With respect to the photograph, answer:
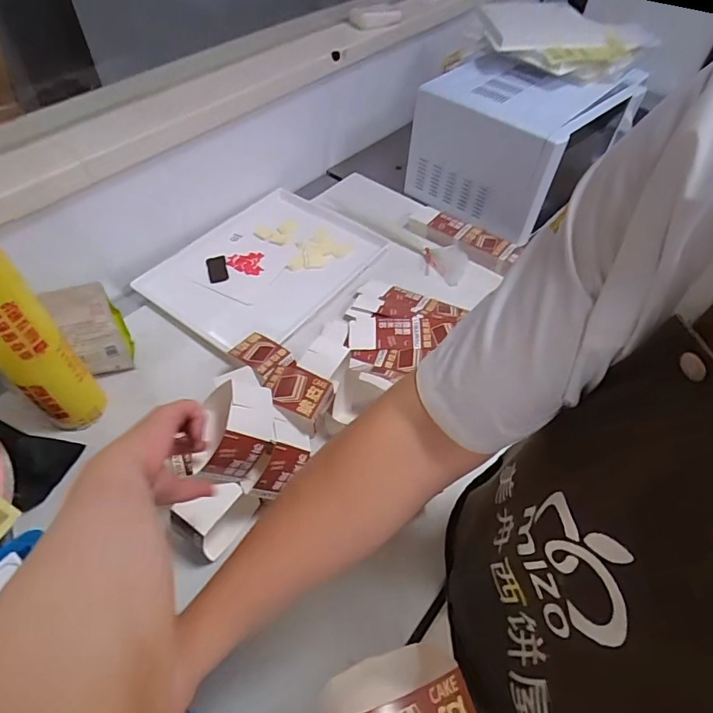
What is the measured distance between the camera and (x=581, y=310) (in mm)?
255

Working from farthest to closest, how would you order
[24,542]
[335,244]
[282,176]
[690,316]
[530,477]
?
1. [282,176]
2. [335,244]
3. [24,542]
4. [530,477]
5. [690,316]

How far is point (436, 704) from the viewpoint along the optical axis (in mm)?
299

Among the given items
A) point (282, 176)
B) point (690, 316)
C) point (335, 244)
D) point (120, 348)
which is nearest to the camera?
point (690, 316)

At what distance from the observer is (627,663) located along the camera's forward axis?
0.843 ft

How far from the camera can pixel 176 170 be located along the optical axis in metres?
1.042

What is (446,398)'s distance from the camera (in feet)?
1.037

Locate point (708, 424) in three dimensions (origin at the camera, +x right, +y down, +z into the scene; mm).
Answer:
(165, 32, 219)

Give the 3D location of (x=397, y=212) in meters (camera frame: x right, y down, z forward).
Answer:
(0.102, -0.362, 1.173)

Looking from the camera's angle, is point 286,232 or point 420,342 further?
point 286,232

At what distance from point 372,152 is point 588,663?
1271 mm

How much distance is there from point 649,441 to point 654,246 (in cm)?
10.1

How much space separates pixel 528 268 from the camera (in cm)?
28.9

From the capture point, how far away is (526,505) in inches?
13.46

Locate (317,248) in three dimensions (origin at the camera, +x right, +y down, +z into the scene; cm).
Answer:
(-8.5, -23.3, 101.0)

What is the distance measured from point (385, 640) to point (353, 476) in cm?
38.7

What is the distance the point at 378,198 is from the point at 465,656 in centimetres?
98.8

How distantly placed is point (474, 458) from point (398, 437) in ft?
0.188

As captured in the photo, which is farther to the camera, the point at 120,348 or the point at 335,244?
the point at 335,244

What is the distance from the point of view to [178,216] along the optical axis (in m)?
1.236

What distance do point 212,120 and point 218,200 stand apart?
380 millimetres

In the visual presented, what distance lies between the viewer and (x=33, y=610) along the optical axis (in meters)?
0.227

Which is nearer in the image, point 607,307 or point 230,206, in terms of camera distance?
point 607,307
